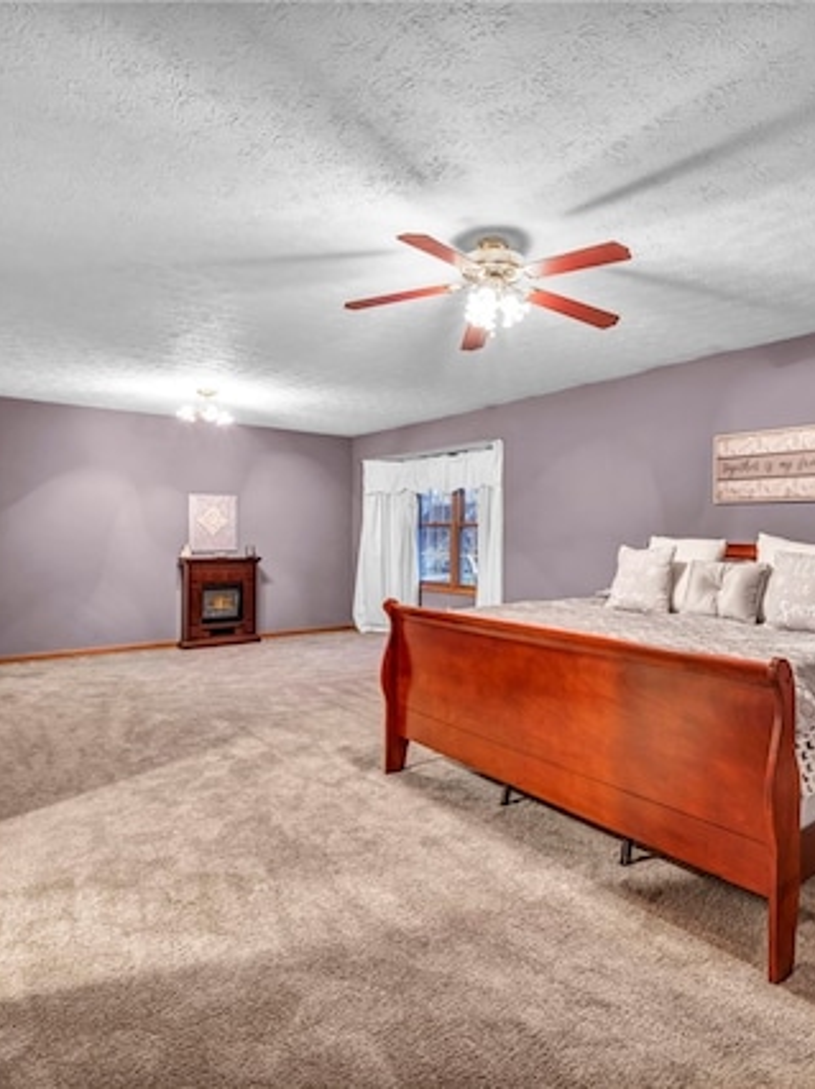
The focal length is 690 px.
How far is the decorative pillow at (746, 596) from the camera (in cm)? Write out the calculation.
Opposite edges: (751, 561), (738, 621)
Physical span ~ 32.1 cm
Span in the image = sqrt((751 - 738)**2 + (621 - 561)**2) = 61 px
Depth = focal length * physical span / span in the image = 690 * 32.1 / 61 = 363.1 cm
